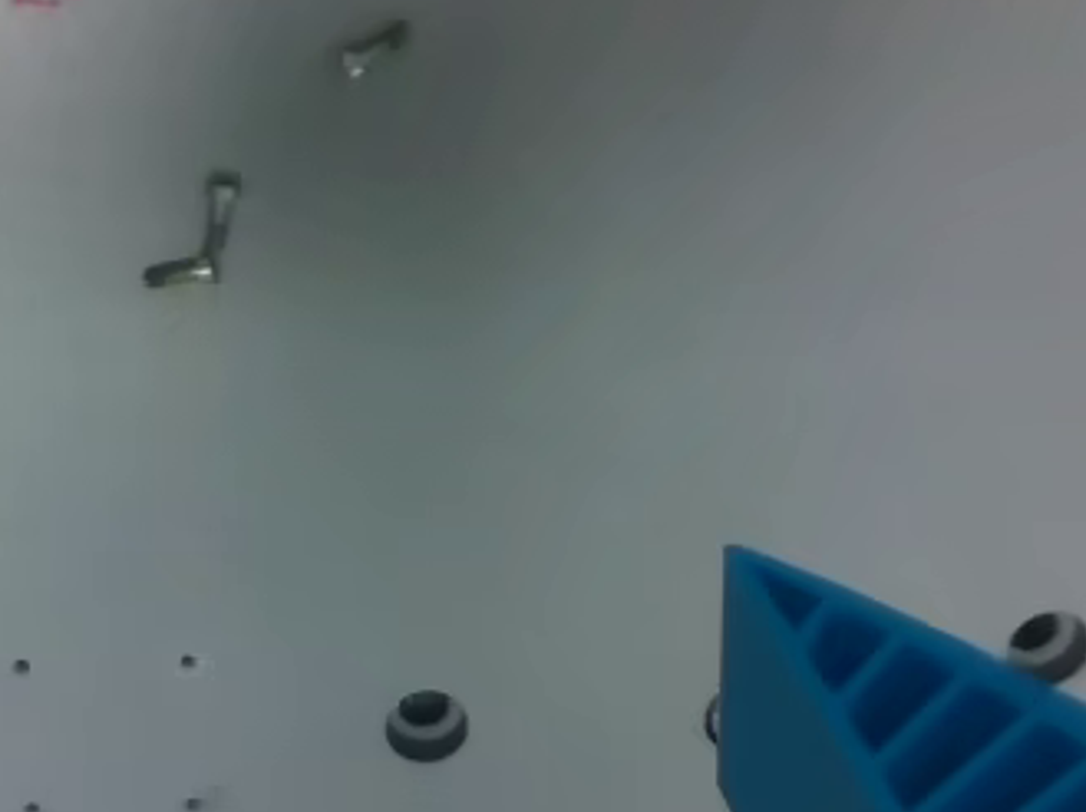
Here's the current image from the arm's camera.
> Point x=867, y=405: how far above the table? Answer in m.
0.000 m.
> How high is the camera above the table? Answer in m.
0.389 m.
